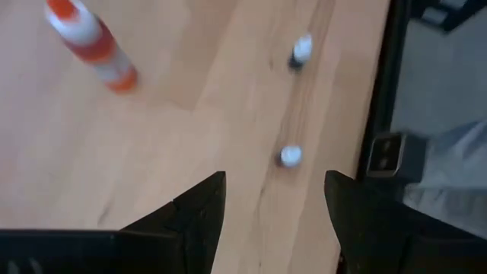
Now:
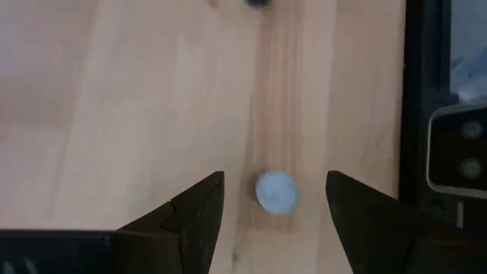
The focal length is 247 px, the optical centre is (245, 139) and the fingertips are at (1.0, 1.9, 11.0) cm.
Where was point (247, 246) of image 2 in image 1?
[269, 187]
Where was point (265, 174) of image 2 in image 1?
[286, 147]
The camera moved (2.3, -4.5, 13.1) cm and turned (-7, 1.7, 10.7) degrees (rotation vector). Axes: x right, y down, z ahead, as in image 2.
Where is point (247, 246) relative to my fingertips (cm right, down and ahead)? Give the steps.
Match in image 1: (269, 187)
Lens distortion: small
With the camera's turn undone = (269, 187) rotated by (7, -1.7, -10.7) degrees = (267, 152)
Parallax in y = 152 - 246 = -94 px
Pixels from centre = 152 - 139 = 13 px
Depth = (focal length * move down - pixels from centre * move ahead) / parallax = (247 * (-4.5) - 13 * 13.1) / (-94) = (-1111.5 - 170.3) / (-94) = -1281.8 / (-94) = 13.6 cm
Right of the camera = (x - centre x) * depth / focal length = (247 - 245) * 13.6 / 247 = 0.1 cm
Down from the camera = (y - centre y) * depth / focal length = (246 - 139) * 13.6 / 247 = 5.9 cm
From the fingertips = (right, down, depth) - fingertips = (0.1, 5.9, 13.6) - (1.0, 1.9, 11.0) = (-0.9, 4.0, 2.6) cm
Between the fingers? no
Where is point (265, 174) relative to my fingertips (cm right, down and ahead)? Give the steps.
Match in image 1: (286, 147)
Lens distortion: small
With the camera's turn undone = (286, 147) rotated by (7, -1.7, -10.7) degrees = (277, 110)
Parallax in y = 110 - 174 = -64 px
Pixels from centre = 110 - 139 = -29 px
Depth = (focal length * move down - pixels from centre * move ahead) / parallax = (247 * (-4.5) - (-29) * 13.1) / (-64) = (-1111.5 - (-379.9)) / (-64) = -731.6 / (-64) = 11.4 cm
Right of the camera = (x - centre x) * depth / focal length = (265 - 245) * 11.4 / 247 = 0.9 cm
Down from the camera = (y - centre y) * depth / focal length = (174 - 139) * 11.4 / 247 = 1.6 cm
From the fingertips = (right, down, depth) - fingertips = (0.9, 1.6, 11.4) - (1.0, 1.9, 11.0) = (-0.1, -0.3, 0.4) cm
Between the fingers? maybe
